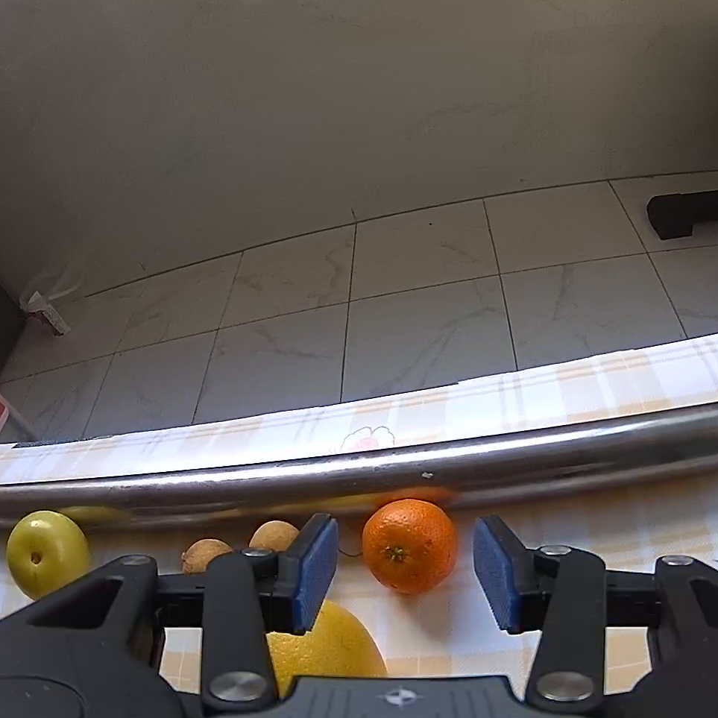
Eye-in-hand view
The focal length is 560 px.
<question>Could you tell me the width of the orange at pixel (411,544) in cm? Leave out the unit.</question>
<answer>3.4</answer>
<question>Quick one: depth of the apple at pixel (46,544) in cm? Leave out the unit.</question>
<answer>21.8</answer>
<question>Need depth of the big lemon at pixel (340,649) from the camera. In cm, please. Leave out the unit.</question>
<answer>15.5</answer>
